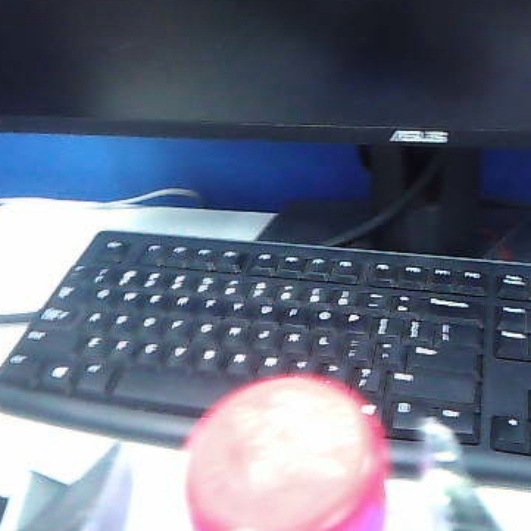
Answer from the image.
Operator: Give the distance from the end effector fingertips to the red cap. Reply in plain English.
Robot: The gap from the gripper tips to the red cap is around 7 mm.
